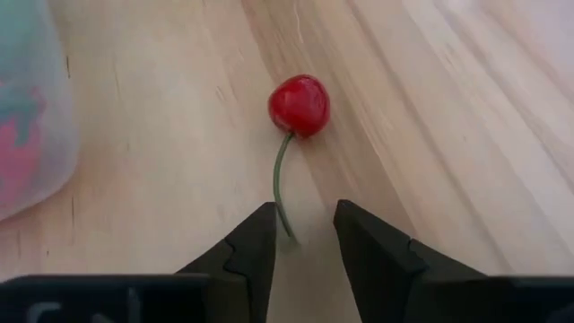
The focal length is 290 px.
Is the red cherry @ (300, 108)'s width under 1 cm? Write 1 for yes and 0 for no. 0
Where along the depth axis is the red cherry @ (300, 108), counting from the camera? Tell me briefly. 9.6 cm or so.
